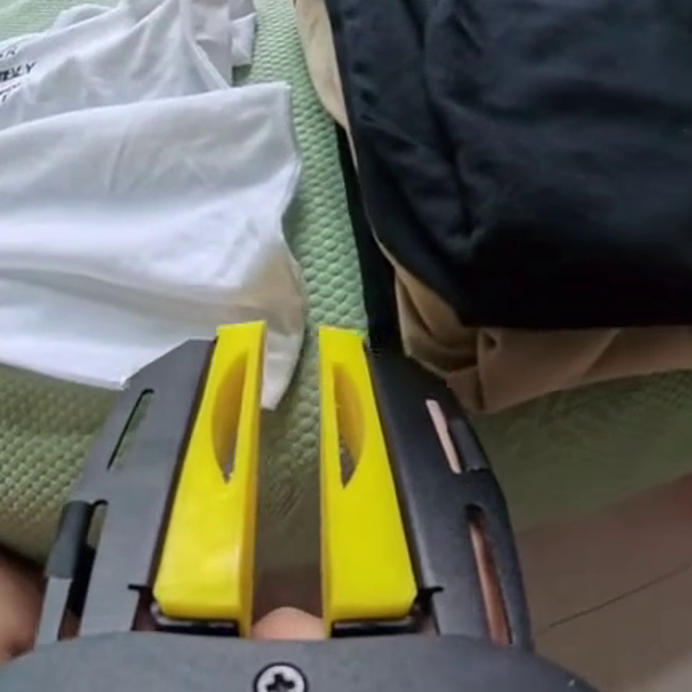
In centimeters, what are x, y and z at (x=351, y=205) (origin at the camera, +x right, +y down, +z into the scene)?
(0.3, -6.0, 18.7)

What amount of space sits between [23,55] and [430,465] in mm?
420

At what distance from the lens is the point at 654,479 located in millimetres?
236

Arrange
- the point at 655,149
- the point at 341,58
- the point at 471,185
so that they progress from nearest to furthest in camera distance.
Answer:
the point at 471,185, the point at 655,149, the point at 341,58

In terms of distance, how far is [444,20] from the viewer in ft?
0.425

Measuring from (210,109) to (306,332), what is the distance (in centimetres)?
13.5

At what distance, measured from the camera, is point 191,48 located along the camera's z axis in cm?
22.9

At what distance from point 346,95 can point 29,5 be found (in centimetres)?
42.1

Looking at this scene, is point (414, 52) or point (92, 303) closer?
point (414, 52)

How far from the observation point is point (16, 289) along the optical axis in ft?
0.650

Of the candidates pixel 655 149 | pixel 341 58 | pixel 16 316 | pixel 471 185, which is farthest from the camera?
pixel 16 316

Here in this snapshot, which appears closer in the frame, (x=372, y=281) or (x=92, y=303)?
(x=372, y=281)

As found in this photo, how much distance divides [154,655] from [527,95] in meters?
0.169

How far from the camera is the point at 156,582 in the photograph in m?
0.059

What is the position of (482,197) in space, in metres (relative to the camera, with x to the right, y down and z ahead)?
(0.033, -0.035, 0.102)

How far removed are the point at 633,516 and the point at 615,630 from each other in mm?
186

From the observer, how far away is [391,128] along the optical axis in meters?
0.129

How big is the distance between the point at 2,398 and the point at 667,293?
0.918 ft

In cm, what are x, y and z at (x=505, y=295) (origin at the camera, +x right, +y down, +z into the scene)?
(4.0, -1.2, 10.9)

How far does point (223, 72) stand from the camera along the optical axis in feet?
0.792

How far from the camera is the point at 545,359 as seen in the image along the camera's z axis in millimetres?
141

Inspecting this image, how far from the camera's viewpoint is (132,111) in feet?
0.737
